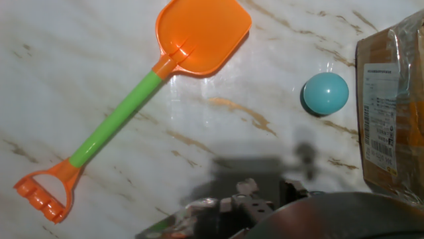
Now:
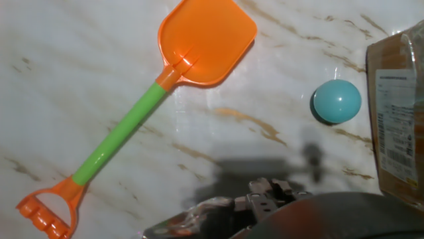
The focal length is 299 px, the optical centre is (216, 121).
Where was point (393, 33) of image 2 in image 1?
[382, 29]
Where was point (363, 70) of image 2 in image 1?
[352, 64]
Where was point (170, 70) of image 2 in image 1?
[166, 59]
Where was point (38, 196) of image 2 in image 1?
[35, 177]
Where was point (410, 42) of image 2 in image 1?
[396, 37]
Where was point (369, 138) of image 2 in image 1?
[355, 130]
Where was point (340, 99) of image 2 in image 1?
[328, 91]
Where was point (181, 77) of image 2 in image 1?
[177, 66]
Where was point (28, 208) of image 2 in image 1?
[25, 188]
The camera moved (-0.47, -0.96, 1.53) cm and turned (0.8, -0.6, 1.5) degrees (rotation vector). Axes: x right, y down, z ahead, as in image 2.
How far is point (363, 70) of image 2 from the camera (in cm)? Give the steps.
In image 1: (352, 64)
Lens distortion: small
Without the rotation = (352, 64) rotated by (-0.8, 0.6, -1.5) degrees = (354, 64)
Parallax in x = 354 - 363 = -9 px, too small to triangulate
Estimated depth: about 41.0 cm
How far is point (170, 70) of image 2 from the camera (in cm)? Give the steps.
In image 1: (166, 59)
Lens distortion: small
Without the rotation = (166, 59) rotated by (-0.8, 0.6, -1.5) degrees = (168, 65)
Parallax in y = 65 - 70 = -5 px, too small to triangulate
Estimated depth: about 37.6 cm
